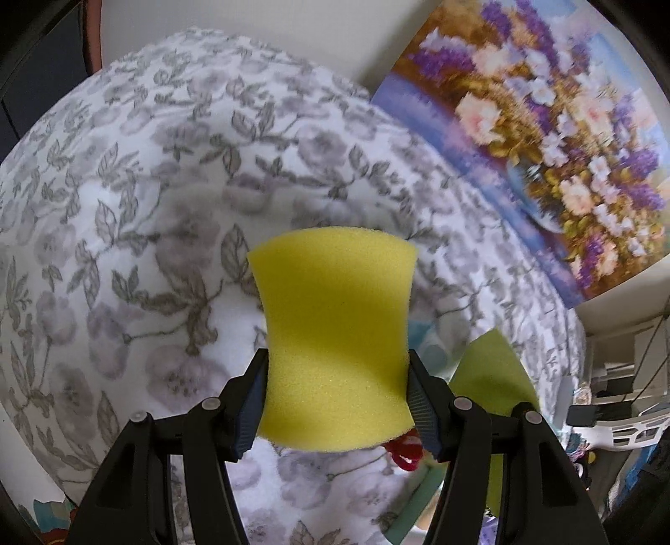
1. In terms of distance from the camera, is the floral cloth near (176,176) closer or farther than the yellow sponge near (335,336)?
farther
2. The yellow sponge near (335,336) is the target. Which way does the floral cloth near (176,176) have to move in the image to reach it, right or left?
right
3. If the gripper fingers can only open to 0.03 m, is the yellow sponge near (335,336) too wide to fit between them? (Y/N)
Y
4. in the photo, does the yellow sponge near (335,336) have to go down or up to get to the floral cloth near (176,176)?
up
